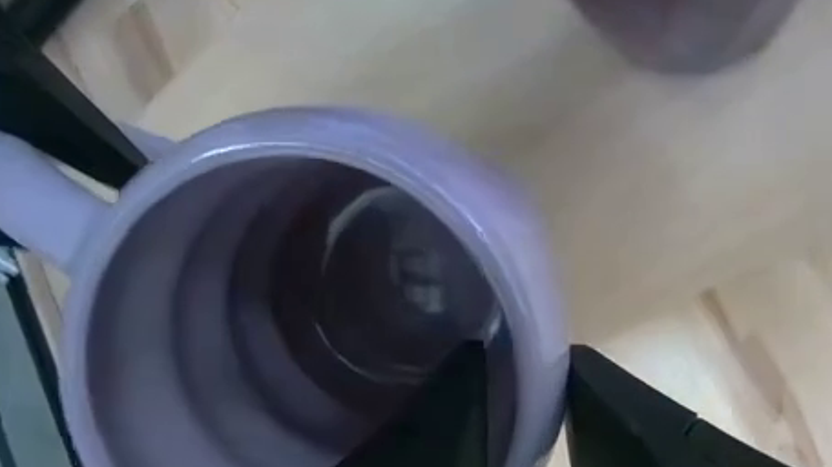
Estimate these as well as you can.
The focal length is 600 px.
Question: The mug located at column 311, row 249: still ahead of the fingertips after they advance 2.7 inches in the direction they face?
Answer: no

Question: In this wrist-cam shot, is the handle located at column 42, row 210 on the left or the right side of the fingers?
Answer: left

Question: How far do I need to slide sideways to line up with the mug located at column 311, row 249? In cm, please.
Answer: left: 5.0 centimeters

